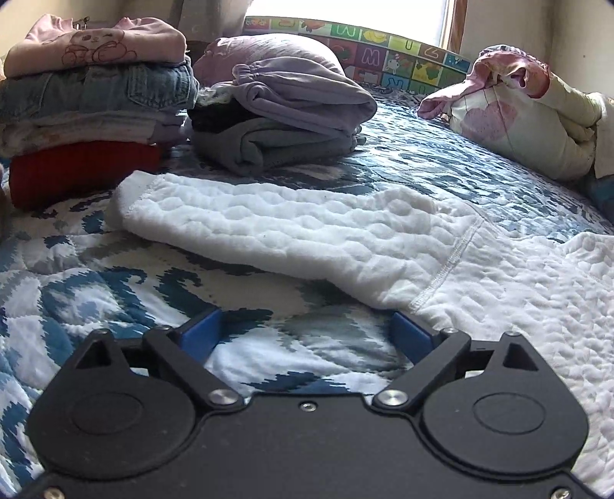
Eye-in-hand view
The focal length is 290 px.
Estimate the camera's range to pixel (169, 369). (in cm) The camera is 7.0cm from pixel (169, 369).
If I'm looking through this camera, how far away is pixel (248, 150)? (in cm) Somewhere near 27.4cm.
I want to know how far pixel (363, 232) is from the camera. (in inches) 7.7in from the camera.
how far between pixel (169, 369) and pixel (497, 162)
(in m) Best guess: 0.830m.
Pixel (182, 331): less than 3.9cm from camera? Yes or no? no
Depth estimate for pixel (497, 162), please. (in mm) I'd estimate 629mm.
